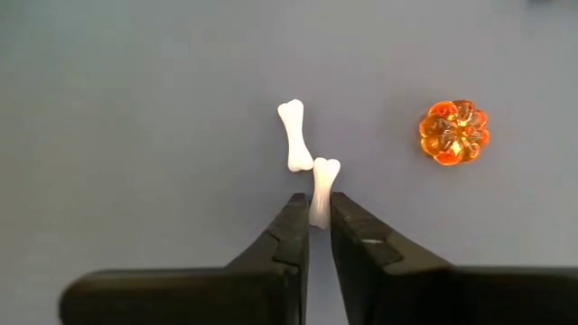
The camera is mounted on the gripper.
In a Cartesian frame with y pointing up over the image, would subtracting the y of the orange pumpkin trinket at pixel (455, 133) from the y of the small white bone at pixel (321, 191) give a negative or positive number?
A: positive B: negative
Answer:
B
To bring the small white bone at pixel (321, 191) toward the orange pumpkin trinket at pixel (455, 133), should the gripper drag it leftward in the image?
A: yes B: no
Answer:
B
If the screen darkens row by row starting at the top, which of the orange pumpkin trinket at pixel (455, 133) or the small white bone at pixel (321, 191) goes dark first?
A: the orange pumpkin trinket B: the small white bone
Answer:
A
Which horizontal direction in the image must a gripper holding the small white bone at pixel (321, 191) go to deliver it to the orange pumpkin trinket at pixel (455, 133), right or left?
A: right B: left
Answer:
A
